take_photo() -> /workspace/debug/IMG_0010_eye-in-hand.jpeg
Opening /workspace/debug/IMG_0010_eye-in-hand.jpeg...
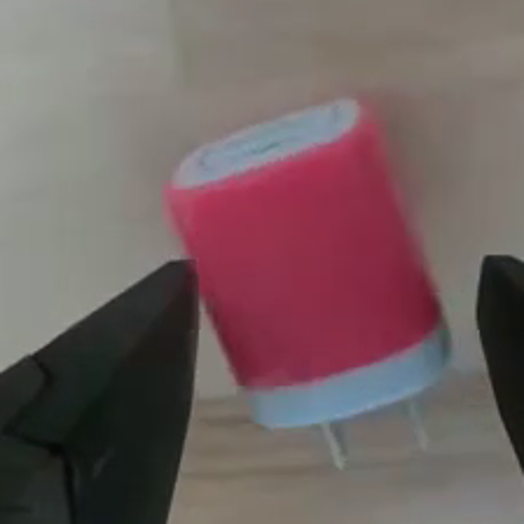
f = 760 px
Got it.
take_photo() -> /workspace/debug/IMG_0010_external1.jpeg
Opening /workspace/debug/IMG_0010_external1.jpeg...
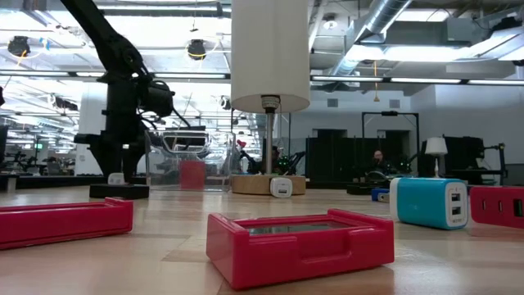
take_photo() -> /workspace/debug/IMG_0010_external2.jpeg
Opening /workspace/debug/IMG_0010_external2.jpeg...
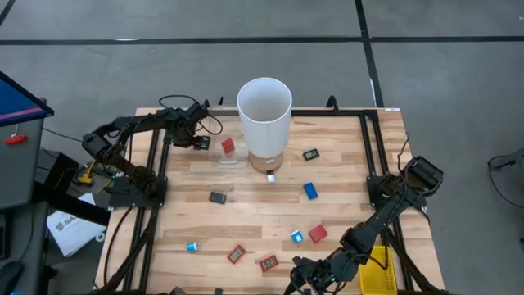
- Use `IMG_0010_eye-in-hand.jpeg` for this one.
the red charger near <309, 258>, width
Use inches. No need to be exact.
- 1 inch
